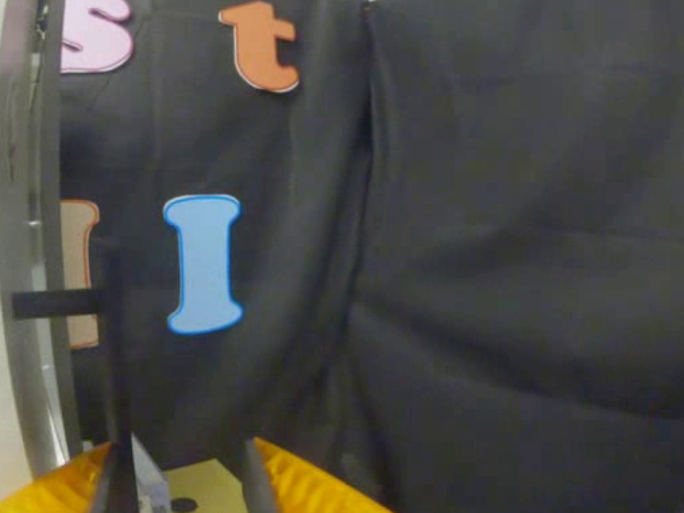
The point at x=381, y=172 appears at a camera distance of 876 millimetres.
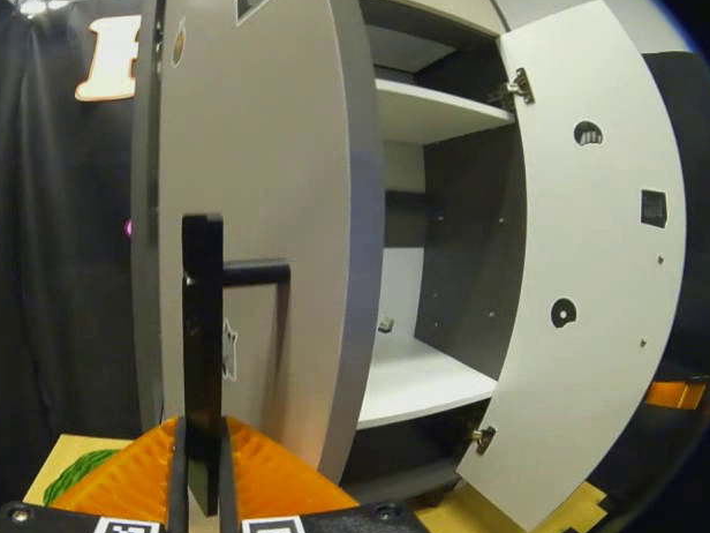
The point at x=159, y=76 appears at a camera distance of 246 millimetres.
